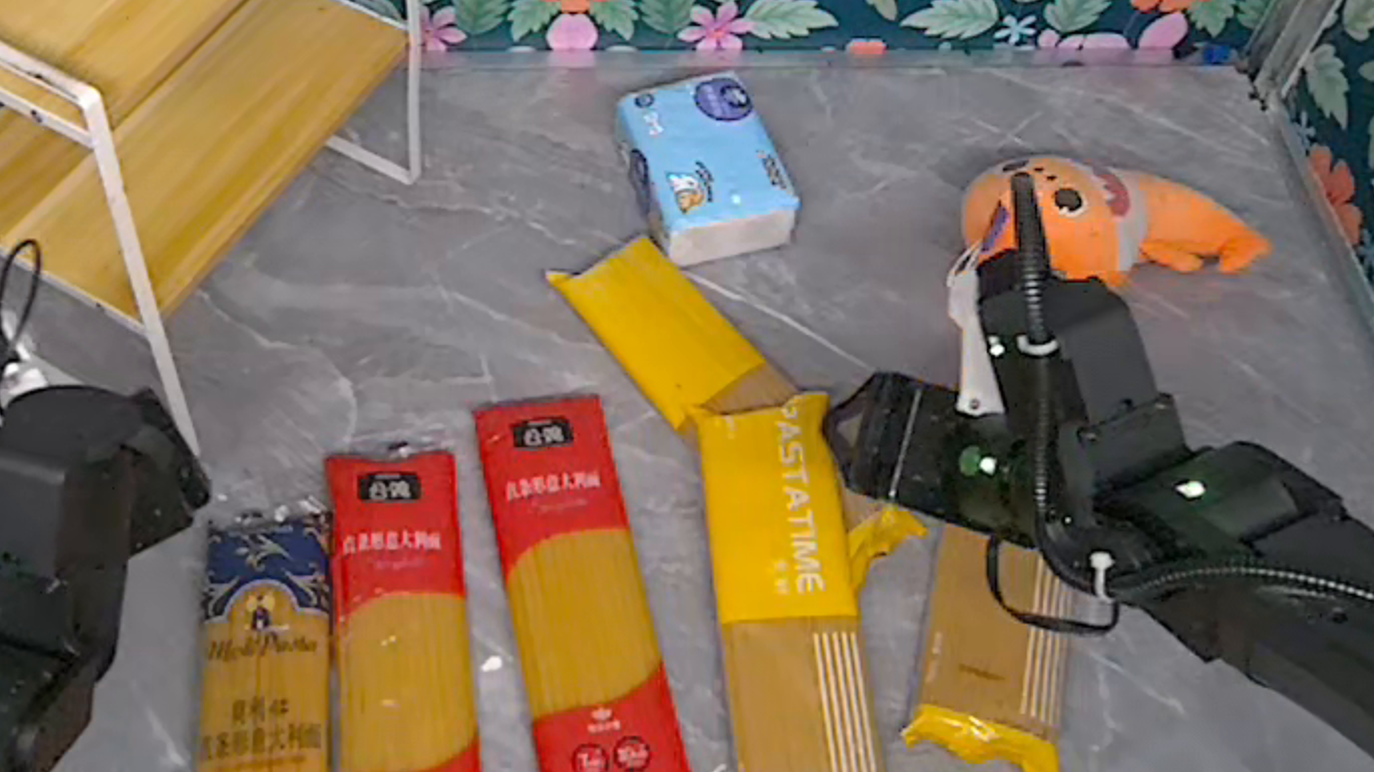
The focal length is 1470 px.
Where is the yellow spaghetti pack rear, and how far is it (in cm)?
(697, 359), 102.7 cm
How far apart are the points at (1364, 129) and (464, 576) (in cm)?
79.1
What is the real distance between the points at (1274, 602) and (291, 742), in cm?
53.8
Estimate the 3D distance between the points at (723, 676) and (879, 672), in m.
0.097
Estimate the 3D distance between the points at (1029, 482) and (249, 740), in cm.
47.1
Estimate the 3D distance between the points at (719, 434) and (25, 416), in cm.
49.4
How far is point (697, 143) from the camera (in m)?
1.102
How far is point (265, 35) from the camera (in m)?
1.036
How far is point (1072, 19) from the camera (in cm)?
123.7
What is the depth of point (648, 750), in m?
0.850
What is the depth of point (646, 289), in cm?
105.8
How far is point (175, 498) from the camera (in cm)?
73.4
